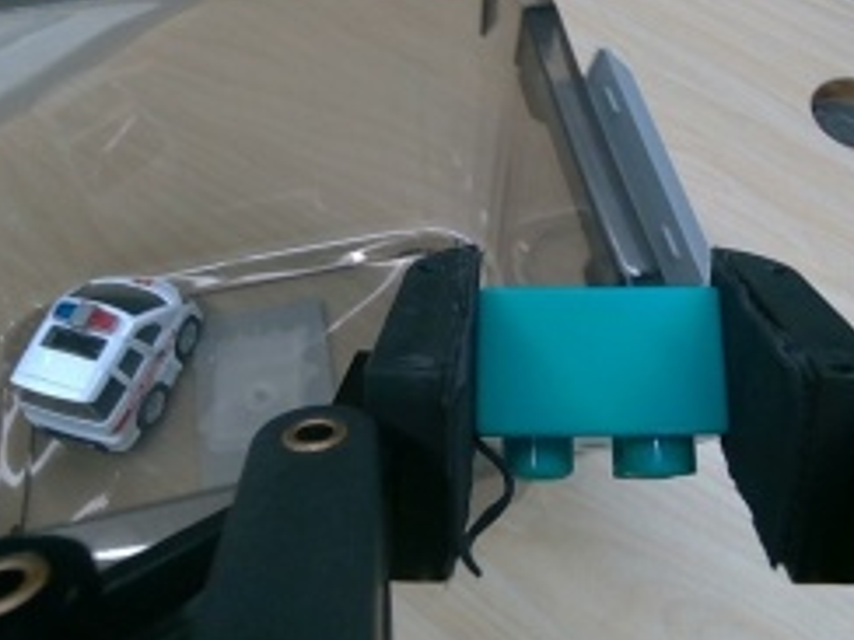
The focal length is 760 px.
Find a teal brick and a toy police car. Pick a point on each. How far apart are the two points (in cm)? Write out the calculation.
Teal brick: at (596, 358), depth ≈ 9.3 cm
Toy police car: at (110, 354), depth ≈ 25.4 cm
Gap across the image ≈ 15.0 cm
Depth gap = 25.4 − 9.3 = 16.1 cm
Straight-line distance = √(gap across the image² + depth gap²) = √(15.0² + 16.1²) = 22.0 cm
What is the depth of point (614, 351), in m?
0.09
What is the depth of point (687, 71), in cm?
39.6
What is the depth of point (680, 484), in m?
0.28
